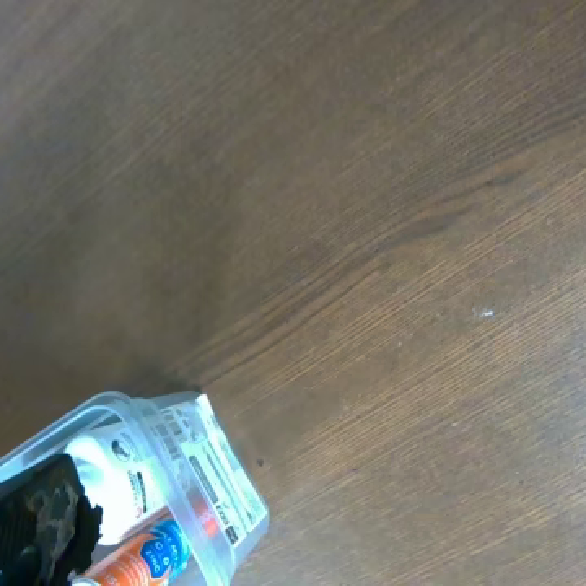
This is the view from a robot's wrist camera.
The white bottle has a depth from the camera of 29 cm.
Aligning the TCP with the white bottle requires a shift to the left.
